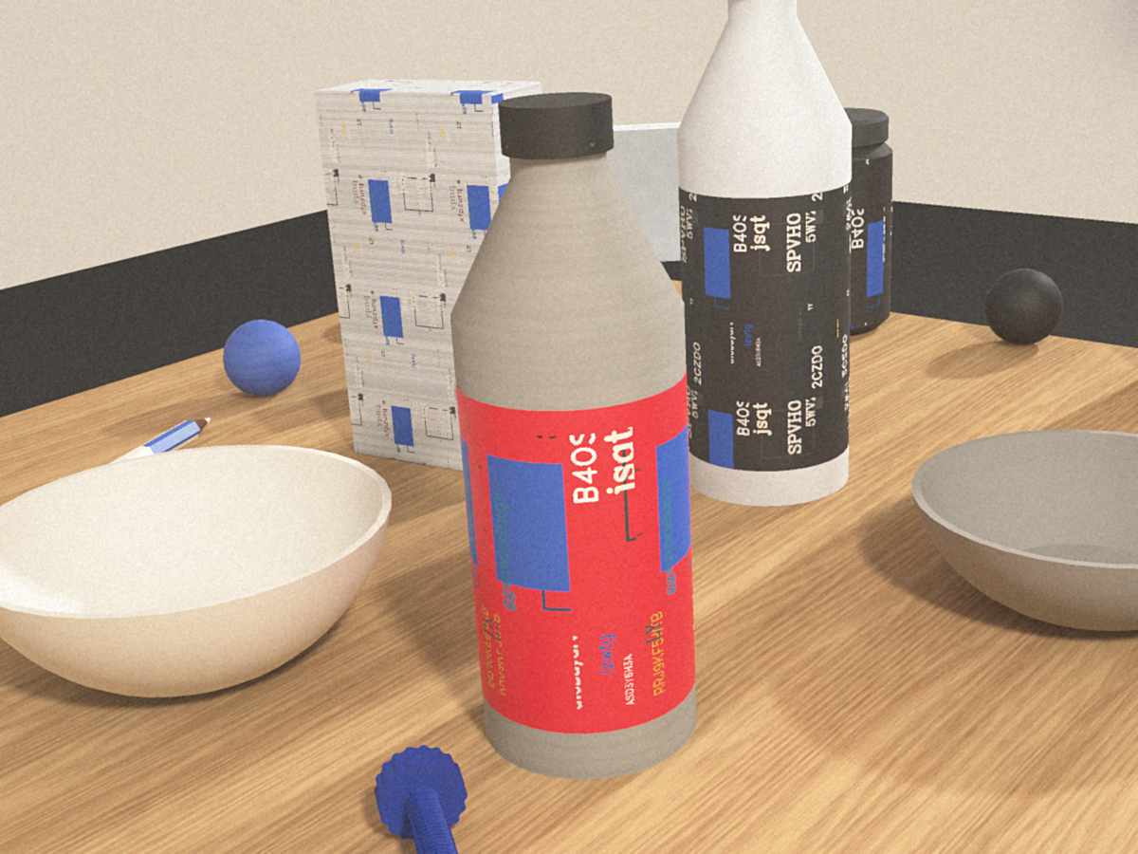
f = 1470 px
Query: So how far away from us is the box @ column 408, row 246 in this picture?
Result: 625 millimetres.
Query: What depth would a depth sensor at the camera report for the surface at column 462, row 298?
Result: 396 millimetres.
Query: distance from camera to the bottle @ column 576, row 459?
Result: 385 millimetres.
Query: Estimate how far from the lens the ball @ column 1023, row 306 is.
Result: 755 millimetres.
